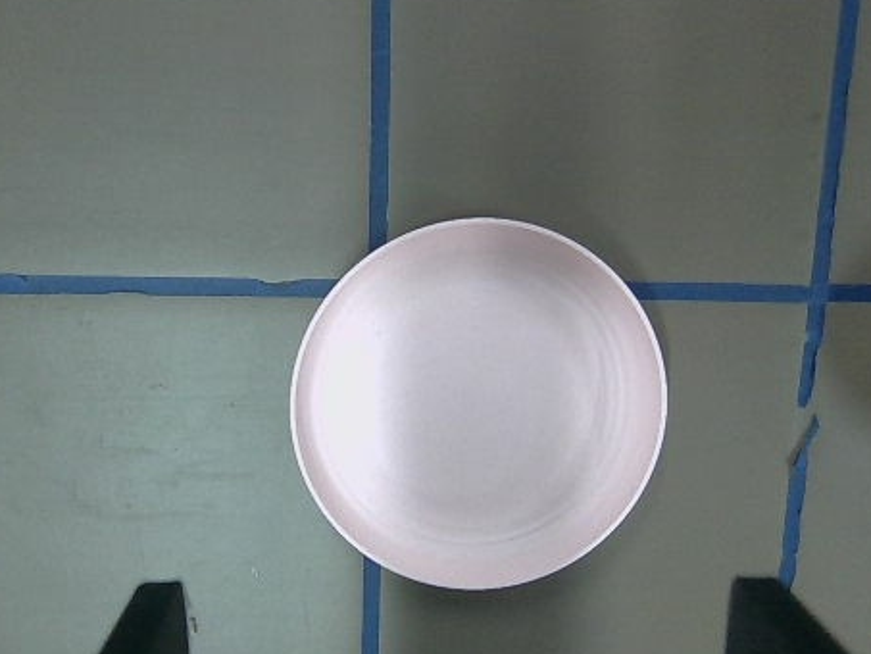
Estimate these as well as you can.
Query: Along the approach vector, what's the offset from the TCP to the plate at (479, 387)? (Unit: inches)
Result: 13.1
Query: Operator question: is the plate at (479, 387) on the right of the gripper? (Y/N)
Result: Y
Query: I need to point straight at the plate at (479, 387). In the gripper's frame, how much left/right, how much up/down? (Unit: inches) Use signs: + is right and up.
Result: 1.2, -1.3
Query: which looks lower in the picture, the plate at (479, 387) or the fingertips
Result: the fingertips
